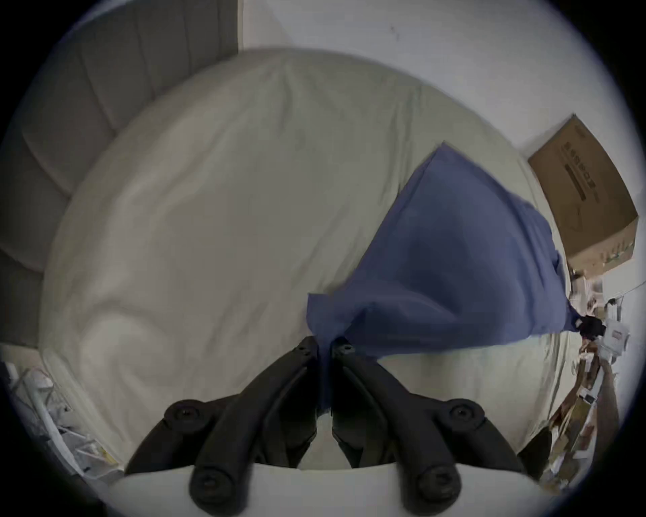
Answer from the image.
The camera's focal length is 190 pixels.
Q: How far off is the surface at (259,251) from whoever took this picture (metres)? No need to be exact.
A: 0.14m
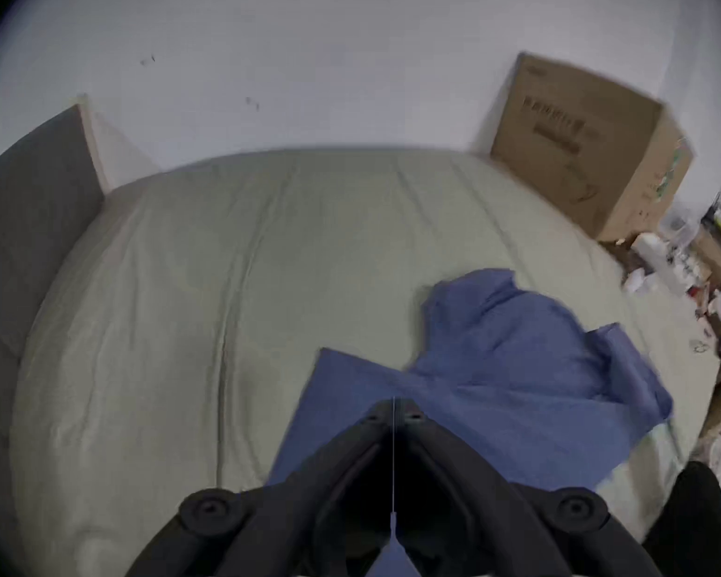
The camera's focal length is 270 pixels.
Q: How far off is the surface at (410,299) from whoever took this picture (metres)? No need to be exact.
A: 0.38m
